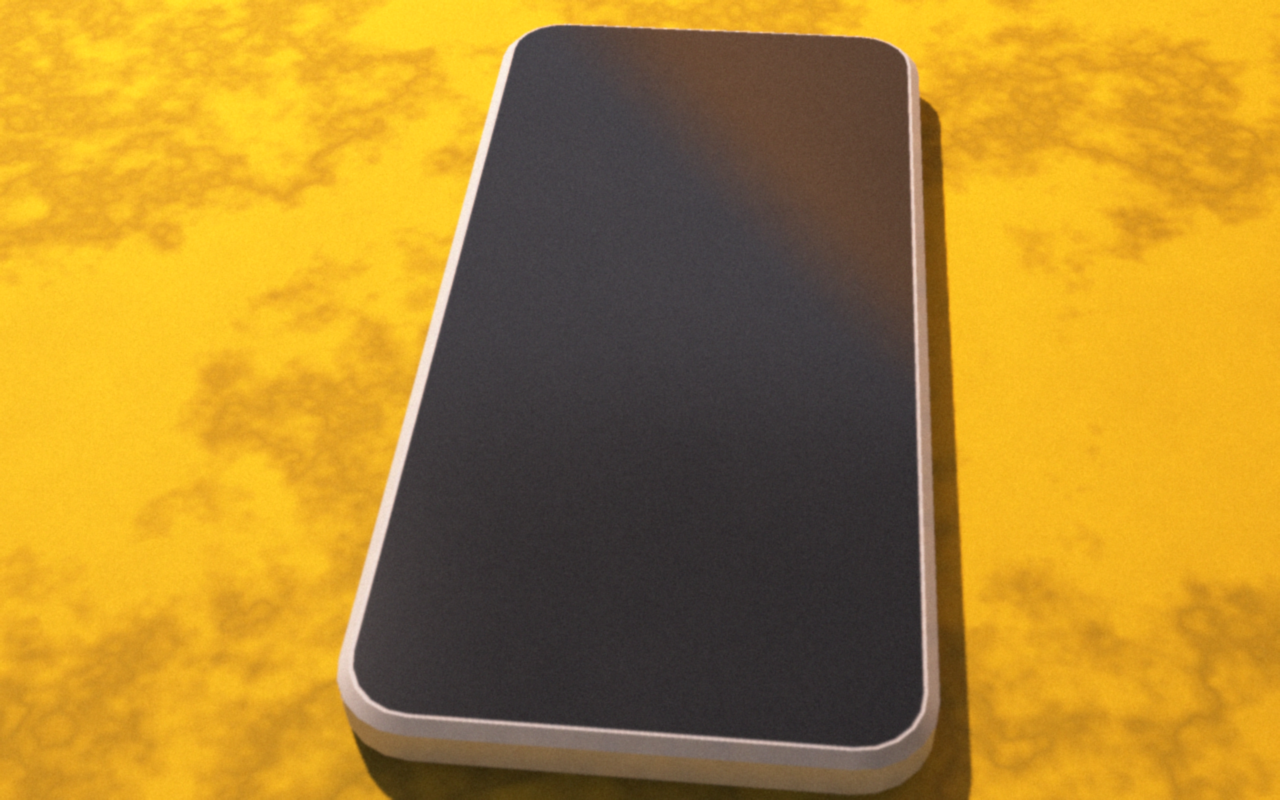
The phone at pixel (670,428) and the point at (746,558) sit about 23mm from each other.
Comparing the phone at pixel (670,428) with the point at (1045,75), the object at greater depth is the point at (1045,75).
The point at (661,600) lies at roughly 196mm from the camera.
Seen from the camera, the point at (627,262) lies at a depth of 238mm.
